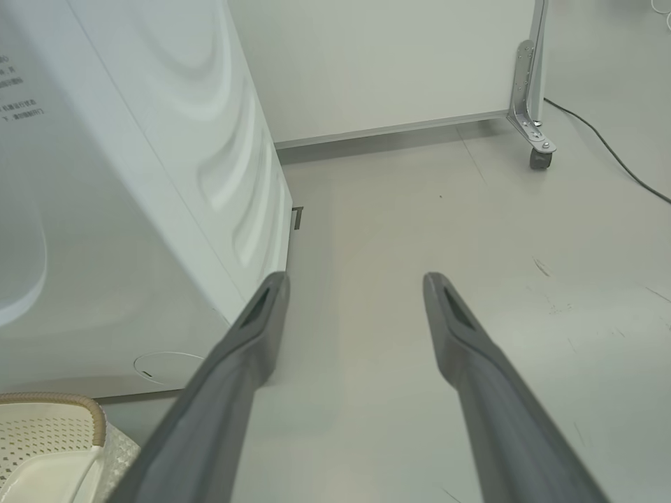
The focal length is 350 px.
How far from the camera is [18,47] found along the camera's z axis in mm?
171

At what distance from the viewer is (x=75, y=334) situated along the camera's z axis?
0.357m

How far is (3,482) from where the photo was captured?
0.421m

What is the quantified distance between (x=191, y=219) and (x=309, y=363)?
280 mm

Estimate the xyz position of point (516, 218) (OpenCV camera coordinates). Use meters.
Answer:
(0.340, -0.063, 0.636)

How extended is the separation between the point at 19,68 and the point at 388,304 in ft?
1.593

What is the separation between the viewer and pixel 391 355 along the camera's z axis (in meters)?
0.485

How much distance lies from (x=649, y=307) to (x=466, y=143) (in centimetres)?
52.0

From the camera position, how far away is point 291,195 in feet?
2.612

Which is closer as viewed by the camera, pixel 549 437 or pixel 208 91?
pixel 549 437

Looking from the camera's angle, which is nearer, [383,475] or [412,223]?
[383,475]

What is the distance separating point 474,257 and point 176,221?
18.90 inches

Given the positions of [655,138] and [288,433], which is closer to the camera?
[288,433]

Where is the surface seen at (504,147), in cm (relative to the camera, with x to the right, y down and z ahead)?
(40.1, -24.7, 80.0)

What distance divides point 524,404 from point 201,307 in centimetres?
32.5

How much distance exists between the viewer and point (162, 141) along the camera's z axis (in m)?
0.278

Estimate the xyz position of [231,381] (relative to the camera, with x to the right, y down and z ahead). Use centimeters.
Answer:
(-2.0, 2.5, 6.7)

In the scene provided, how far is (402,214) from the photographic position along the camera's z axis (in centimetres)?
69.2

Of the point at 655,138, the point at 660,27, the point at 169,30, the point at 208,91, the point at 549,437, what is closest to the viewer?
the point at 549,437

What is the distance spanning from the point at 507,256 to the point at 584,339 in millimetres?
172

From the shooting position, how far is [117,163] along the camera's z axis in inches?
8.95

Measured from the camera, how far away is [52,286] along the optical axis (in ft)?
0.990

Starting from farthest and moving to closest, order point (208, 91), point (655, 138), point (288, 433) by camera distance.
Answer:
point (655, 138), point (288, 433), point (208, 91)
